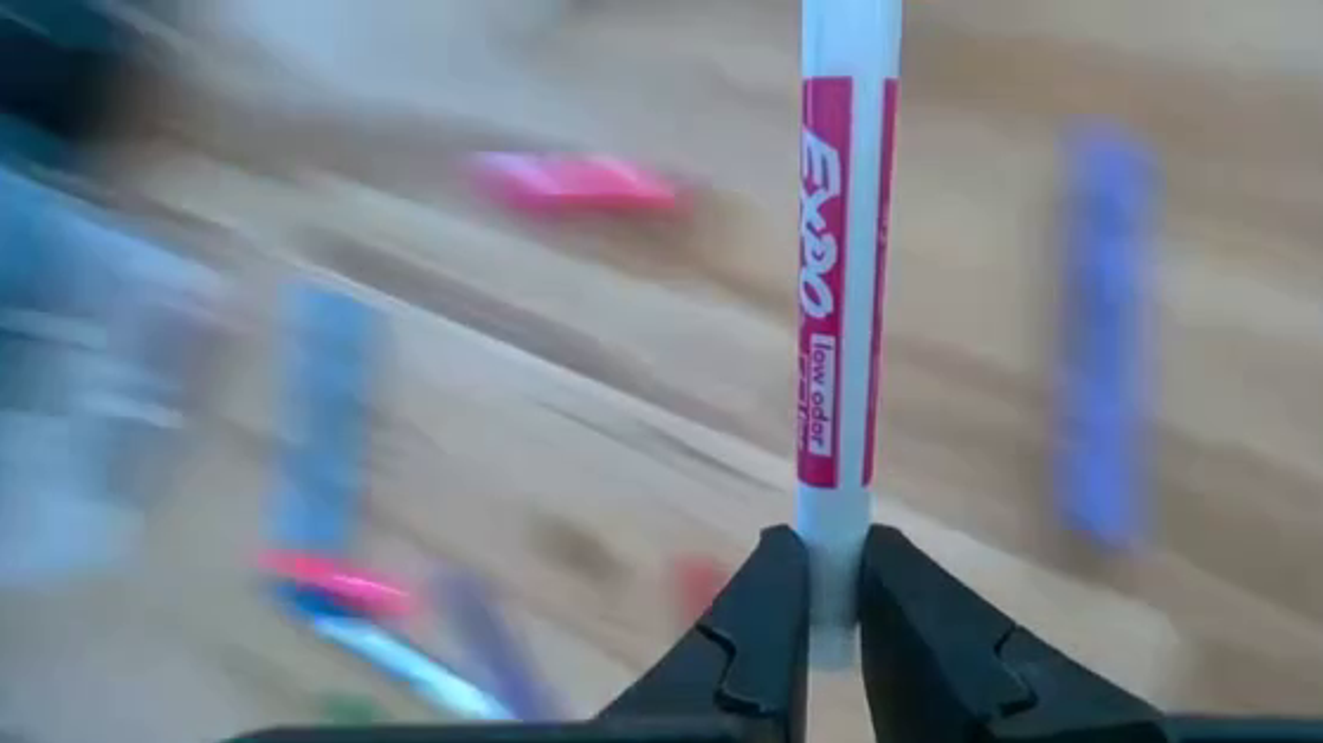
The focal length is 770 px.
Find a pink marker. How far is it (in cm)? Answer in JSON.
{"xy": [831, 405], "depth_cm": 9.1}
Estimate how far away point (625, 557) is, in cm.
28.8
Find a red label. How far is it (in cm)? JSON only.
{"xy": [827, 91], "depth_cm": 8.0}
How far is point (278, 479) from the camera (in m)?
0.364
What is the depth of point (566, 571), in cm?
29.7
